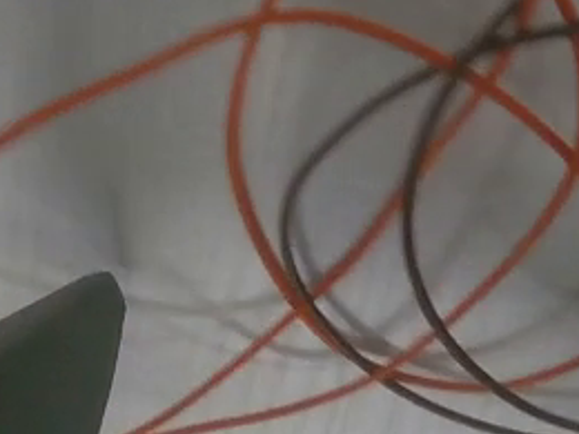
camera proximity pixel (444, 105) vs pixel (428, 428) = Pixel (444, 105)
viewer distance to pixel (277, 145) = 14.3 centimetres
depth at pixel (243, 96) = 14.0 centimetres
